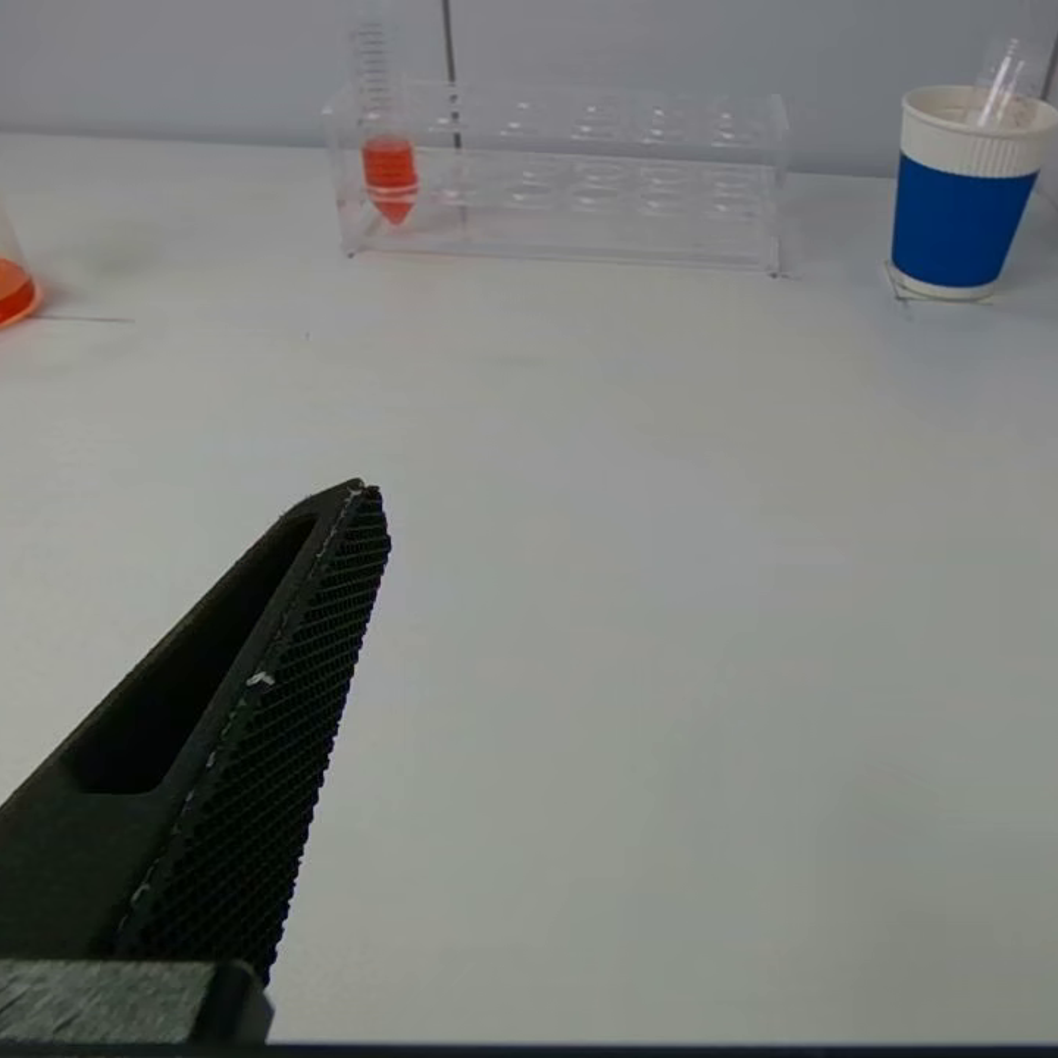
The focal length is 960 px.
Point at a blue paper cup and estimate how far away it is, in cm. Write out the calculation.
Location: (967, 166)
Edges: (966, 299), (980, 129)
Apparent size = sqrt((980 - 966)^2 + (299 - 129)^2) = 171 px
Real size ≈ 8.7 cm
Distance = focal length * real size / apparent size = 960 * 8.7 / 171 = 48.8 cm
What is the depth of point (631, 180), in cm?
57.2
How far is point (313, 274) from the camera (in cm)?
49.2
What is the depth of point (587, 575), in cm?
32.2
